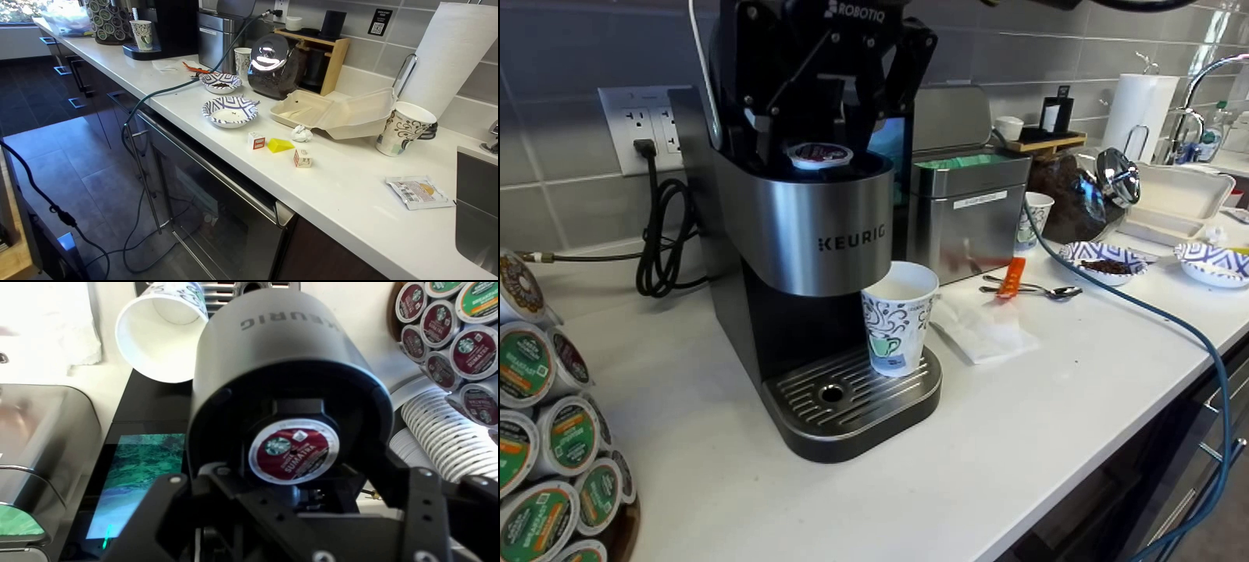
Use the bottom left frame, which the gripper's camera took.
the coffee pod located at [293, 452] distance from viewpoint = 16 centimeters
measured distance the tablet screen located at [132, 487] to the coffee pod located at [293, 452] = 13 centimeters
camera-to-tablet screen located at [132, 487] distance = 21 centimeters
